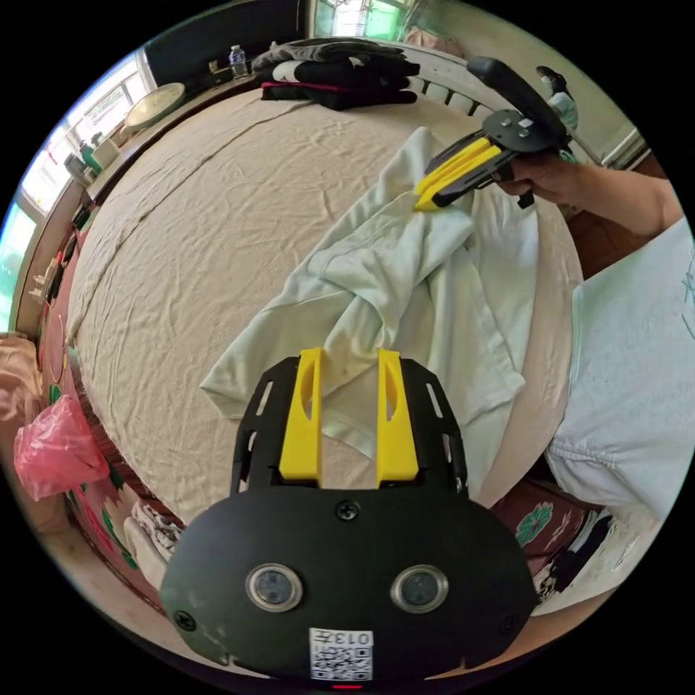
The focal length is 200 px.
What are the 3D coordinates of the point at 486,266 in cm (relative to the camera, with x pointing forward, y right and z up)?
(21.8, 17.8, 11.3)

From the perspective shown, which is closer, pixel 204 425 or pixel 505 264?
pixel 204 425

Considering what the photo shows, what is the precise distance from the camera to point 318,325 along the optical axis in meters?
0.188

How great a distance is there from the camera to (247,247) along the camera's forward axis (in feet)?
0.661

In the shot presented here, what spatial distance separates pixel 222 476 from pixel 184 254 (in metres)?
0.277

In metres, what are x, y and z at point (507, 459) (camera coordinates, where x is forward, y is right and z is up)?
(0.198, 0.206, -0.141)

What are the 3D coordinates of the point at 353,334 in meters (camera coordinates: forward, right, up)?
(0.190, 0.002, 0.017)

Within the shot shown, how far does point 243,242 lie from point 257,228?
2.5cm

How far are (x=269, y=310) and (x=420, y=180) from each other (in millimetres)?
267

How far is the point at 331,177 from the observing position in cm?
22.3

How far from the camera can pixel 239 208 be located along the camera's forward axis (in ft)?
0.680

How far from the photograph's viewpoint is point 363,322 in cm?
19.2

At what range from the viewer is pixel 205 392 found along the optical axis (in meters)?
0.181

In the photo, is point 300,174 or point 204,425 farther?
point 300,174

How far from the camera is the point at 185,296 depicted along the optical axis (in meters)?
0.189

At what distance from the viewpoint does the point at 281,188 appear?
0.215m

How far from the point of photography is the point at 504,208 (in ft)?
0.786

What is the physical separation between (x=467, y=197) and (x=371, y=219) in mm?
183

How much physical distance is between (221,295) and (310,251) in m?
0.110

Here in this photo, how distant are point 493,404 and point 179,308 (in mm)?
376
